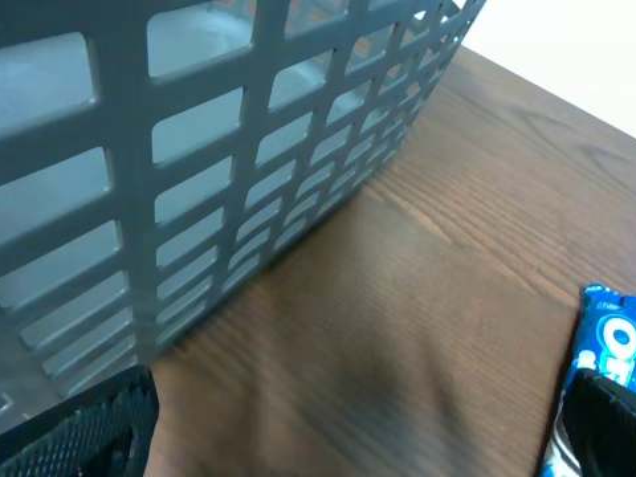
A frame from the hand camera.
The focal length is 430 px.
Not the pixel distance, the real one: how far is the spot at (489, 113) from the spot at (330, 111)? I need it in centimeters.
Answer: approx. 35.8 cm
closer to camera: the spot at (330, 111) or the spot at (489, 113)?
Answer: the spot at (330, 111)
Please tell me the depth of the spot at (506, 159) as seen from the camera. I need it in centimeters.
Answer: approx. 40.6 cm
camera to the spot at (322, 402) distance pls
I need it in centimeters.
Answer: approx. 22.9 cm
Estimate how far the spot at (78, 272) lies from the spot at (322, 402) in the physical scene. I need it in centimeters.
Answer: approx. 15.7 cm
